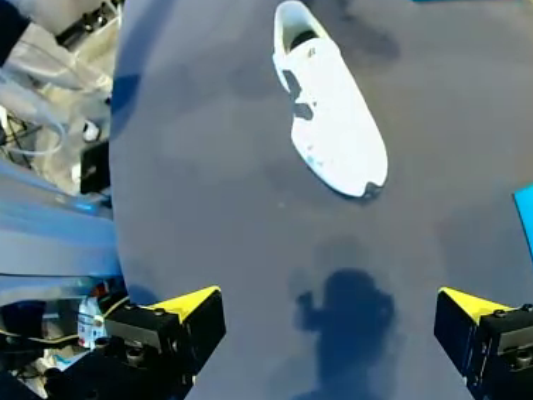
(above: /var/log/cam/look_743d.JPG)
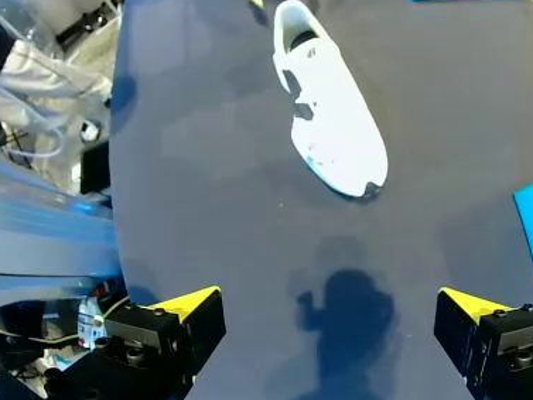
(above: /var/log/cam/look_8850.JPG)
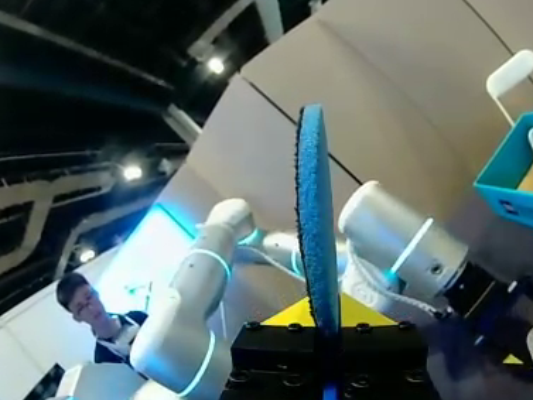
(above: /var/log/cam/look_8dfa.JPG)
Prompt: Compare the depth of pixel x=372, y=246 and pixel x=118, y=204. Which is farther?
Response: Pixel x=118, y=204 is farther.

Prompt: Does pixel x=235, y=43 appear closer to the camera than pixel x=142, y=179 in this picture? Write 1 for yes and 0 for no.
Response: 1

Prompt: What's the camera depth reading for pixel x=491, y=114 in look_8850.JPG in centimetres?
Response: The depth is 36.1 centimetres.

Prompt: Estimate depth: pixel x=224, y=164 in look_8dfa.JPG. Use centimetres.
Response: Somewhere near 196.9 centimetres.

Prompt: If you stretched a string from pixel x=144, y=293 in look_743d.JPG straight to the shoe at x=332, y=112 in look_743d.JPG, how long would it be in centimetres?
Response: Somewhere around 40.4 centimetres.

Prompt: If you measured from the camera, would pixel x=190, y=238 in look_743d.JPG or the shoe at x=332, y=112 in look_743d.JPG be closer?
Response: The nearer one is the shoe at x=332, y=112 in look_743d.JPG.

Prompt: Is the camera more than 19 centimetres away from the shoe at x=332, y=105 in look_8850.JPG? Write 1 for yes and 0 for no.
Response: 1

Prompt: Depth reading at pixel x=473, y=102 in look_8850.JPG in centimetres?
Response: I'd estimate 37.2 centimetres.

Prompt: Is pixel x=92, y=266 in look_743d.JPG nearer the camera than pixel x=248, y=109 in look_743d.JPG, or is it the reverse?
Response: Pixel x=248, y=109 in look_743d.JPG is in front.

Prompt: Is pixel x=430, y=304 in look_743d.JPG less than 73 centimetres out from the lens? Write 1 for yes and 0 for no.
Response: 1

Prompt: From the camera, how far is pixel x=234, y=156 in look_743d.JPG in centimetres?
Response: Close to 45.3 centimetres.

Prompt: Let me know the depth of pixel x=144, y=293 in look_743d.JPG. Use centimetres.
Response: About 45.5 centimetres from the camera.

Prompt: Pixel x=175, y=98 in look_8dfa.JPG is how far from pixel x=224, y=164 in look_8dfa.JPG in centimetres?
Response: It's about 439.6 centimetres.

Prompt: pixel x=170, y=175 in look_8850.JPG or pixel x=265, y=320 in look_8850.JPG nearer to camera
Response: Should be pixel x=265, y=320 in look_8850.JPG.

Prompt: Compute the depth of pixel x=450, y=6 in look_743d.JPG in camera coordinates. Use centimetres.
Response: Approximately 40.8 centimetres.

